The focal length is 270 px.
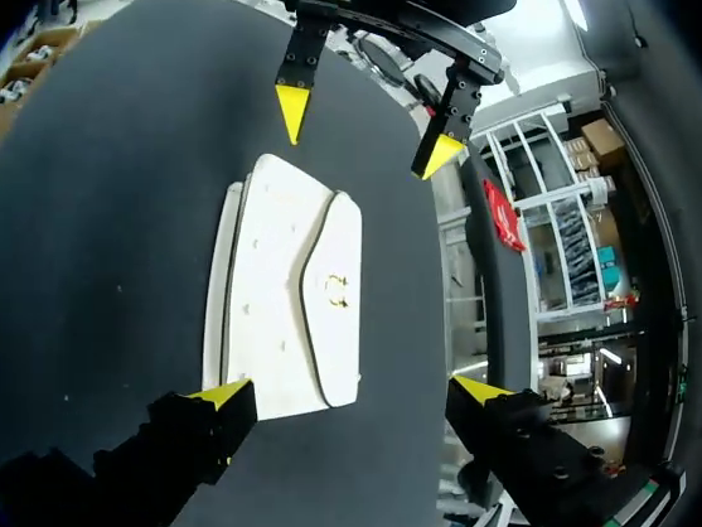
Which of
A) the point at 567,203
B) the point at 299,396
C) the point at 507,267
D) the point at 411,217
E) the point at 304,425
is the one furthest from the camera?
the point at 567,203

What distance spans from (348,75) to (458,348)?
7.210 ft

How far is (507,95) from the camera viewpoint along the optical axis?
241.2 cm

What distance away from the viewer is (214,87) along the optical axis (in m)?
0.236

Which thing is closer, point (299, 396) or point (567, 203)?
point (299, 396)

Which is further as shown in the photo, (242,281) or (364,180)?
(364,180)

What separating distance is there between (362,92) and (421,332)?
47.5cm

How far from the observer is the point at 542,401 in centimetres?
6.3

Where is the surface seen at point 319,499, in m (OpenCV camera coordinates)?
(-0.035, 0.261, 0.209)

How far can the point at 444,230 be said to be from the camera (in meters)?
1.896

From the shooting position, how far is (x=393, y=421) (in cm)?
32.0

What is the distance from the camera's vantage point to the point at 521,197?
9.299 ft

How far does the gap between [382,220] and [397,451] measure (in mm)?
349

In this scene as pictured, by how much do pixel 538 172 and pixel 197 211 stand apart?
128.63 inches

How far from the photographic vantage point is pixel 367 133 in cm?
43.4

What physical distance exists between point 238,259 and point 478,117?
3733 millimetres

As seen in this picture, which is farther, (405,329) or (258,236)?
(405,329)

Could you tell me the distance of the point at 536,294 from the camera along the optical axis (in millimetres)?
2111

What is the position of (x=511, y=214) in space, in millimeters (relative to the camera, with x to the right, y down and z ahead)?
(901, -289, 1302)

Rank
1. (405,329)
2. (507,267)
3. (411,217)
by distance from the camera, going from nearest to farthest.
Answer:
(405,329) < (411,217) < (507,267)

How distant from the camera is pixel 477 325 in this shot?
2.483 meters

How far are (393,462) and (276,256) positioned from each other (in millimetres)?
331

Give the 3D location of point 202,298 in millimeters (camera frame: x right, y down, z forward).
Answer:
(-123, 27, 196)
